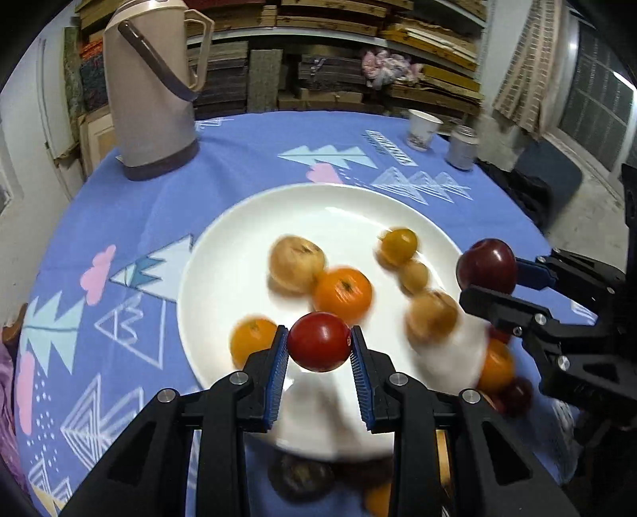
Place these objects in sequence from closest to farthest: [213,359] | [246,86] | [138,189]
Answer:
[213,359]
[138,189]
[246,86]

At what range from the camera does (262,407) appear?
6.7 centimetres

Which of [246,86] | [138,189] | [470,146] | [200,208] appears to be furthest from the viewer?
[246,86]

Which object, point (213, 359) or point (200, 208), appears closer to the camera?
point (213, 359)

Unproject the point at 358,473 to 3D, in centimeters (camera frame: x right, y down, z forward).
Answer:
(2.4, 12.4, 11.0)

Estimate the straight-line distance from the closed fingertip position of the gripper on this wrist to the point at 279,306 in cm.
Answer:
7.4

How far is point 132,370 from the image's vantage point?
148 mm

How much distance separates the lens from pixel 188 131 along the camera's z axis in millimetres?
330

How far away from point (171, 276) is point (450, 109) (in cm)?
176.1

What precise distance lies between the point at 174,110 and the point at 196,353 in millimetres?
366

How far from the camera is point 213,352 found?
0.15 metres

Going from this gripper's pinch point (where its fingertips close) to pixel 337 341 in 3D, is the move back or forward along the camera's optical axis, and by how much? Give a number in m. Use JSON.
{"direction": "back", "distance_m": 0.026}

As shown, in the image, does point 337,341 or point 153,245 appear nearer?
point 337,341

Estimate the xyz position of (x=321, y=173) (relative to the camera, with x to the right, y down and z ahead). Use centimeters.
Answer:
(0.3, -14.6, 34.7)

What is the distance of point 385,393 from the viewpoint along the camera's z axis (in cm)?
7.3

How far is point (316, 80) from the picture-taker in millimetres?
1025

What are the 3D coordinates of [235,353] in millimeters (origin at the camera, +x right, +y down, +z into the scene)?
(-52, 52, 141)

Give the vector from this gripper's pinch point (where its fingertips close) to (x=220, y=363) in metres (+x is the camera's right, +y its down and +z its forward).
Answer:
(-0.068, 0.029, 0.020)

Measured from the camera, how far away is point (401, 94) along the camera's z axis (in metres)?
1.04

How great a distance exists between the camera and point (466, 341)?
172 millimetres

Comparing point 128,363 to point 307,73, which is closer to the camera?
point 128,363

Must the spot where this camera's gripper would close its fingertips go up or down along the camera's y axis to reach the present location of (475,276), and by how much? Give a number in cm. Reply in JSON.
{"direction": "up", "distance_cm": 3.1}

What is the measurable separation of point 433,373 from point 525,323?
0.324 ft

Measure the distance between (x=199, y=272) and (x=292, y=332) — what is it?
0.380 ft

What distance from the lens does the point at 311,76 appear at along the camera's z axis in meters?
1.00

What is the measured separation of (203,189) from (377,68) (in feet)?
4.19

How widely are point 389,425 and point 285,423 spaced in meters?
0.09
